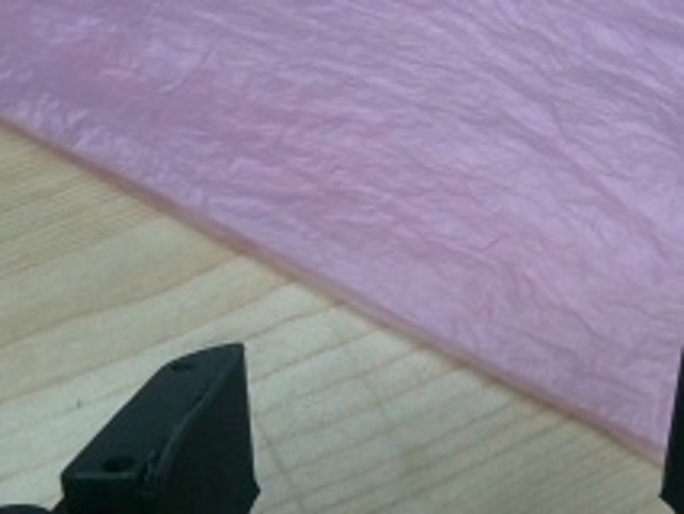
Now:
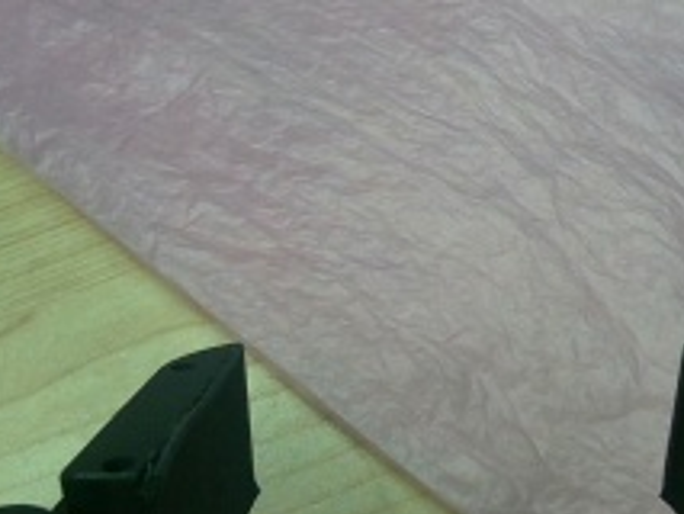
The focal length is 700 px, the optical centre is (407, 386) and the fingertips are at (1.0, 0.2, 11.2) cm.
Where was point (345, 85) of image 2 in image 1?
[346, 45]
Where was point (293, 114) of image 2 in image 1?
[304, 75]
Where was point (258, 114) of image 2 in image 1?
[271, 79]
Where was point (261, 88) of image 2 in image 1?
[269, 57]
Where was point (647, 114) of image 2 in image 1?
[619, 41]
